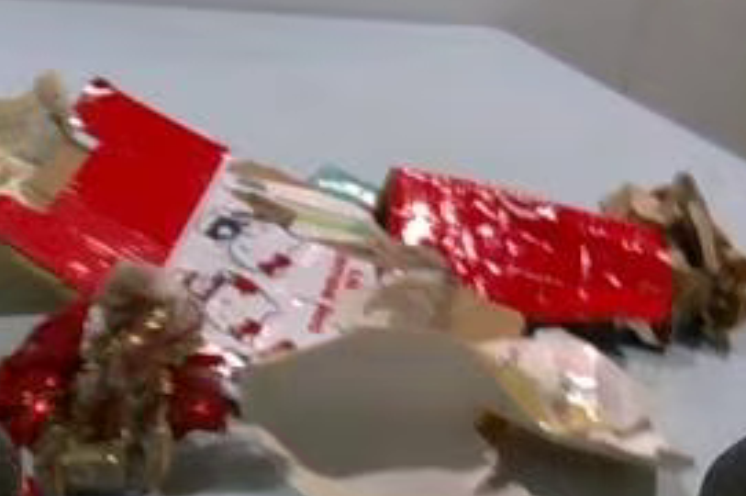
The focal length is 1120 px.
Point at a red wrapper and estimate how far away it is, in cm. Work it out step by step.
Location: (546, 260)
Opposite edges: (384, 219), (671, 297)
Apparent size = sqrt((671 - 384)^2 + (297 - 219)^2) = 297 px
Actual size: about 11.2 cm
Depth = focal length * actual size / apparent size = 1120 * 11.2 / 297 = 42.2 cm
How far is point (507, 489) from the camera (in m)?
0.321
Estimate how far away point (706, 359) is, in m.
0.427
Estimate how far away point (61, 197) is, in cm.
36.1
